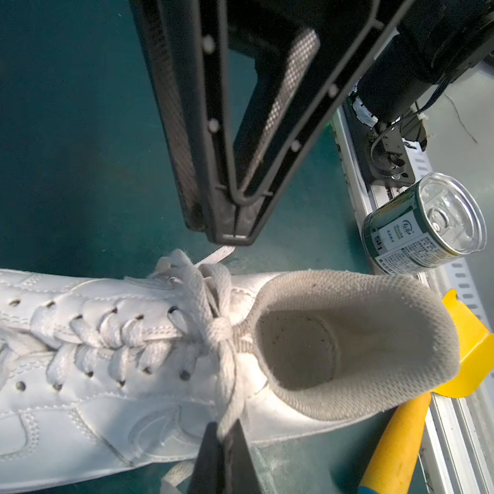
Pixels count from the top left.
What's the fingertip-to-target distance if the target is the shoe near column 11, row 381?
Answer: 3.1 in
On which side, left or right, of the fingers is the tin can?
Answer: right
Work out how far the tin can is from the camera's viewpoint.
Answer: 8.8 in
